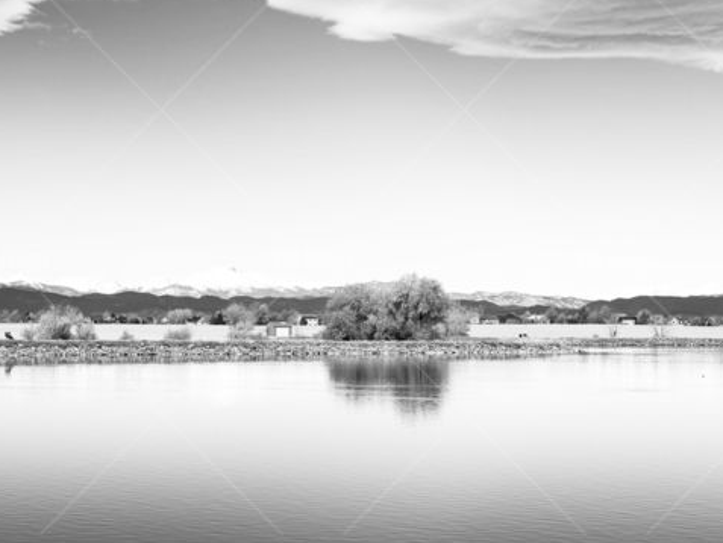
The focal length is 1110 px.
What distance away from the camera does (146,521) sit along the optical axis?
30.8 m

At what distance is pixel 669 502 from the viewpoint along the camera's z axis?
117 feet

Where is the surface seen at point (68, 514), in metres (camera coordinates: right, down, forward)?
(-8.45, 7.05, 31.47)

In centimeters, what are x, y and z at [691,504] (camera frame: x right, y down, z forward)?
(1027, 729, 3537)

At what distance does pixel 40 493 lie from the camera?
3512 cm

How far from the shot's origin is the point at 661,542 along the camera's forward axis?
2948cm

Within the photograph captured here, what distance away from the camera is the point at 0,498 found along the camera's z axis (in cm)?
3418

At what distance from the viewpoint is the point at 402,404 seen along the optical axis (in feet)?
232

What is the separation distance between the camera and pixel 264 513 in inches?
1278

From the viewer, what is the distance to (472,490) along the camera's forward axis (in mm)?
37057

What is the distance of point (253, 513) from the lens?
32.4 m
